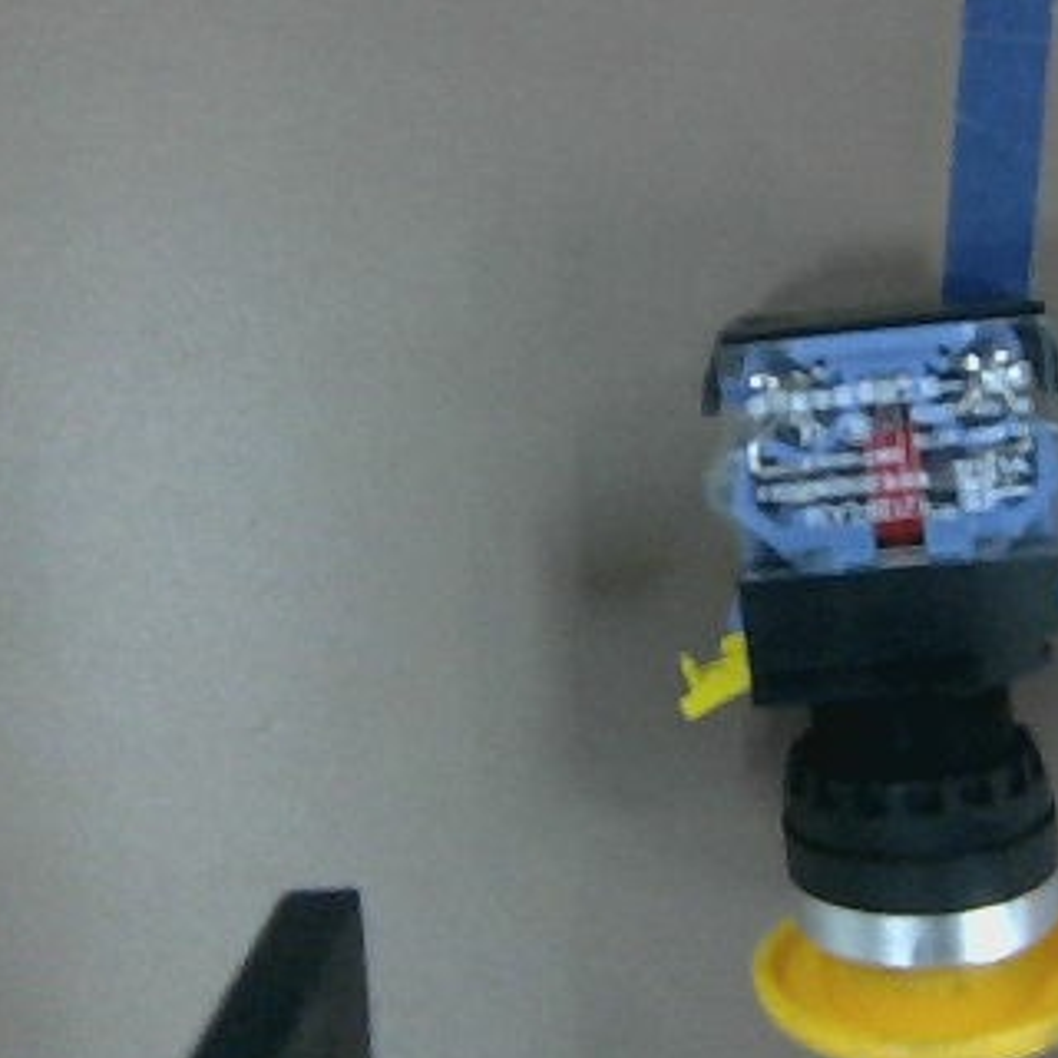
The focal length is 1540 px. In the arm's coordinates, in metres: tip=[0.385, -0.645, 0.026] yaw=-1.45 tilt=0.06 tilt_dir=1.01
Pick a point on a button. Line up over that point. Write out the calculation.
Button: pixel (904, 656)
Spot straight below the gripper: (821, 913)
Offset right in the image ~ 0.008 m
Offset up in the image ~ 0.028 m
Image right, in the arm's axes = (cos(yaw), sin(yaw)) = (cos(-1.45), sin(-1.45)) = (0.121, -0.993)
Image up, in the arm's axes = (-sin(yaw), cos(yaw)) = (0.993, 0.121)
Move = offset right * image right + offset up * image up = 0.008 * (0.121, -0.993) + 0.028 * (0.993, 0.121) = (0.029, -0.005) m
New position = tip + move = (0.385, -0.645) + (0.029, -0.005) = (0.414, -0.650) m
Length of the move = sqrt(0.029**2 + (-0.005)**2) = 0.029 m
Already lined up (within 0.02 m)? 0.029 >= 0.02, so no
